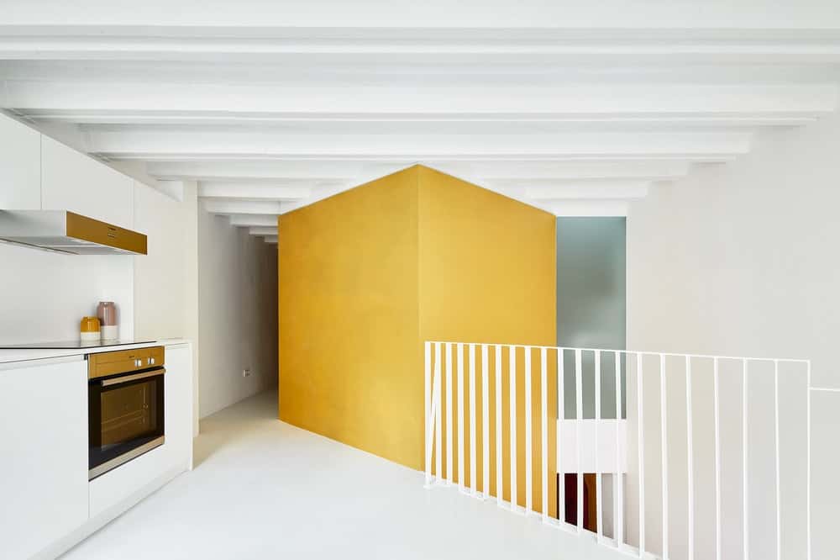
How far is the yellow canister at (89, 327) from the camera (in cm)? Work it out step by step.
Opposite edges: (90, 315), (90, 342)
Real size ≈ 18.2 cm
Size in the image = 342 - 315 = 27 px
Focal length ≈ 530 px
Distance from the camera = focal length · real size / size in the image = 530 · 18.2 / 27 = 357.3 cm
